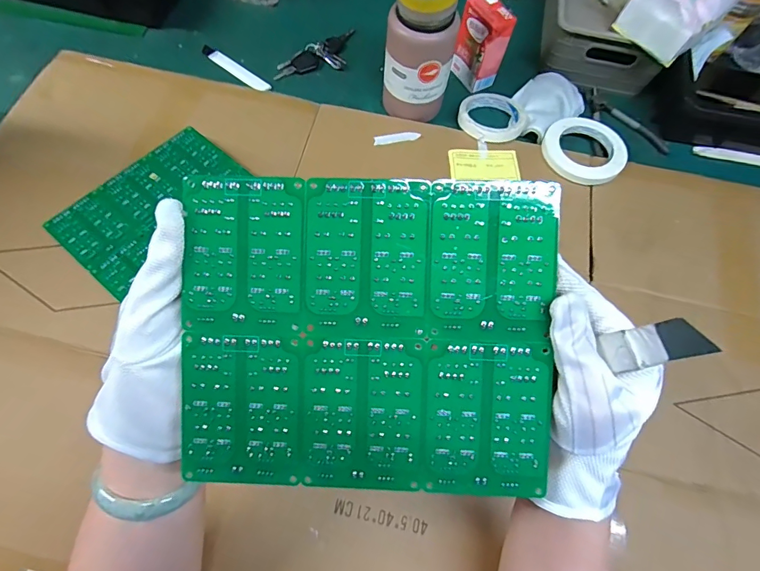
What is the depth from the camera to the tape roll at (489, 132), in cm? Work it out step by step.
Edges: (457, 118), (527, 118)
Actual size across the view ~ 10.4 cm
Apparent size = 527 - 457 = 70 px
Focal length ~ 400 px
Depth = focal length * actual size / apparent size = 400 * 10.4 / 70 = 59.4 cm
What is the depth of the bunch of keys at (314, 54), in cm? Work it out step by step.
Edges: (274, 79), (354, 30)
Actual size across the view ~ 15.0 cm
Apparent size = sqrt((354 - 274)**2 + (79 - 30)**2) = 94 px
Depth = focal length * actual size / apparent size = 400 * 15.0 / 94 = 63.8 cm
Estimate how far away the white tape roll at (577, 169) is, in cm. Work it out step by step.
Edges: (541, 151), (627, 151)
Actual size across the view ~ 12.4 cm
Apparent size = 627 - 541 = 86 px
Depth = focal length * actual size / apparent size = 400 * 12.4 / 86 = 57.7 cm
